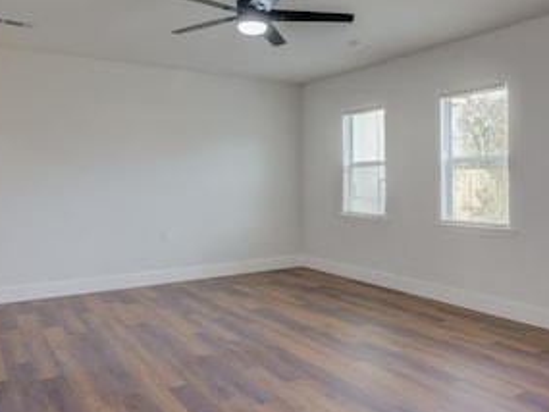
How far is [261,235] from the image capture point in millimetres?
7074

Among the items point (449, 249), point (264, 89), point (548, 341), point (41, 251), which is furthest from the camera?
point (264, 89)

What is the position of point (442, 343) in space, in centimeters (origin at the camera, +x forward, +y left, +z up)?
(378, -129, -104)

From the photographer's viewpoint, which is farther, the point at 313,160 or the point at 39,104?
the point at 313,160

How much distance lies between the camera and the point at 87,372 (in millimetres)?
3602

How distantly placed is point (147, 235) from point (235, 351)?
284 centimetres

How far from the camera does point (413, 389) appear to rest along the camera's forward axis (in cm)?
301

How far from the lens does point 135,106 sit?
20.3 feet

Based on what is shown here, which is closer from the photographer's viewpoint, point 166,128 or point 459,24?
point 459,24

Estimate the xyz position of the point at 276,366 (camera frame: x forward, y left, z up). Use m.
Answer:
(3.52, -0.04, -1.07)

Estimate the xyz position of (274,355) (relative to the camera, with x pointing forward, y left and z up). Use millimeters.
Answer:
(3736, -34, -1056)

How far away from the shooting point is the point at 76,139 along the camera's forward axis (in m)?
5.91

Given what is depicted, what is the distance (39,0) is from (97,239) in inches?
111

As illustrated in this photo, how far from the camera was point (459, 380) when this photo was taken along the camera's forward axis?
3.10 m

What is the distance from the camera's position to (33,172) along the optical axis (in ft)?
18.8

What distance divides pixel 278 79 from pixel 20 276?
3789 millimetres

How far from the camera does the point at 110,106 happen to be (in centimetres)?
606

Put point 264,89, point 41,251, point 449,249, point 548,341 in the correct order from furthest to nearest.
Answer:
point 264,89 > point 41,251 > point 449,249 > point 548,341

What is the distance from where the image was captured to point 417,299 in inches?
203

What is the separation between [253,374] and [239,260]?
3548 millimetres

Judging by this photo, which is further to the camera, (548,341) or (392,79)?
(392,79)

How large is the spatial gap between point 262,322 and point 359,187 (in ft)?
8.09

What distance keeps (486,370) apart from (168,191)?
434cm
